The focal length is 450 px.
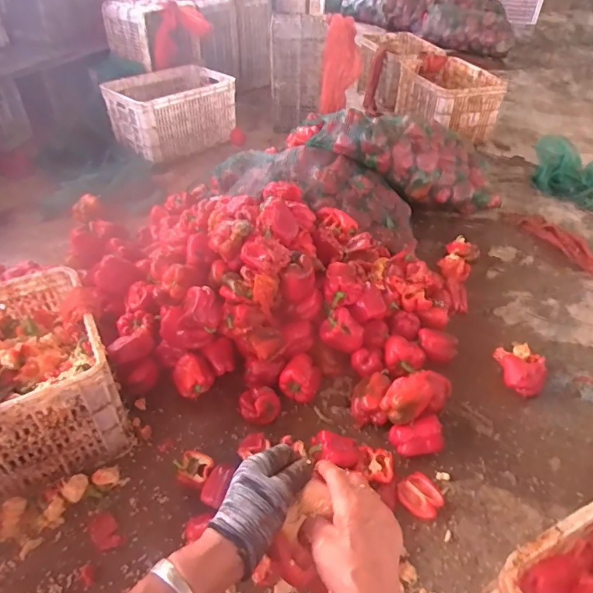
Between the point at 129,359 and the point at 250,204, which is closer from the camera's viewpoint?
the point at 129,359

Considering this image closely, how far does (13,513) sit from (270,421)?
534 millimetres

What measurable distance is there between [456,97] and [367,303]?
1517 mm

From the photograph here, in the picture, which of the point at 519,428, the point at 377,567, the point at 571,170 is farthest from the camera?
the point at 571,170

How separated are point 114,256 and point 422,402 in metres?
0.926

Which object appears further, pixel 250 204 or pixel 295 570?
pixel 250 204

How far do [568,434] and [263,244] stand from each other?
877 mm

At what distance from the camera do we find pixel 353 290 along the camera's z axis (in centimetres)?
119.7

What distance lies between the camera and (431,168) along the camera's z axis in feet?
5.555

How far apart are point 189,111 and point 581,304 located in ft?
5.945

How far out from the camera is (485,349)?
49.91 inches

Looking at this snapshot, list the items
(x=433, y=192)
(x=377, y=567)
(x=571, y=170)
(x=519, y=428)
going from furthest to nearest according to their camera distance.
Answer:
(x=571, y=170) > (x=433, y=192) > (x=519, y=428) > (x=377, y=567)

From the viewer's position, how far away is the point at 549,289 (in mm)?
1507

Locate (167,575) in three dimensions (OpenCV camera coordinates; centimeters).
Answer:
(-10.5, 22.8, 36.5)

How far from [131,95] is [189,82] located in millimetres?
311

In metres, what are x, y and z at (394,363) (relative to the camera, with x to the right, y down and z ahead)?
(0.249, 0.171, 1.140)

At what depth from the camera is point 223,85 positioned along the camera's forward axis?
213.8 centimetres

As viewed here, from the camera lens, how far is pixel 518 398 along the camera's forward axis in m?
1.157

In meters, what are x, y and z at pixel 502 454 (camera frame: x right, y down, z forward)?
(0.478, 0.366, 1.035)

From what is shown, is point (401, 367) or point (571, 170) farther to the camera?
point (571, 170)

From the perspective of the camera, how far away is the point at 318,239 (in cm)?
130.8

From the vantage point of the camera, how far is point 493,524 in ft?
2.989

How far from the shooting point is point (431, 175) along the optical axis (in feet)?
5.592
